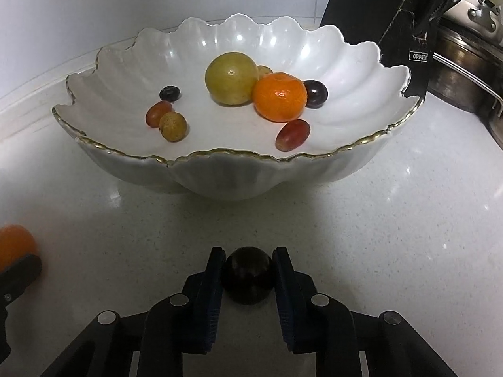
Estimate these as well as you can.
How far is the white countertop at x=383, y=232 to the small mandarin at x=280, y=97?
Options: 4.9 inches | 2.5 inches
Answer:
4.9 inches
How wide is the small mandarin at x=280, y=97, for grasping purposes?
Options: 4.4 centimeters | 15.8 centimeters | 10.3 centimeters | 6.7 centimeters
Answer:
4.4 centimeters
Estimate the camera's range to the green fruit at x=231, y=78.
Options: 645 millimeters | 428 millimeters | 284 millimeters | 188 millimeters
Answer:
188 millimeters
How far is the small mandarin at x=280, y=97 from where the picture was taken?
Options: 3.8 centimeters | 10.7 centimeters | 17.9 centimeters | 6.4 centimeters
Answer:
17.9 centimeters
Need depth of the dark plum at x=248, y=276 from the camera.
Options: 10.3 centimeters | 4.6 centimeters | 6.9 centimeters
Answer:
10.3 centimeters
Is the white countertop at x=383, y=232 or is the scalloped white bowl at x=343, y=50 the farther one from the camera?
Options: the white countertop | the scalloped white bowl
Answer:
the scalloped white bowl
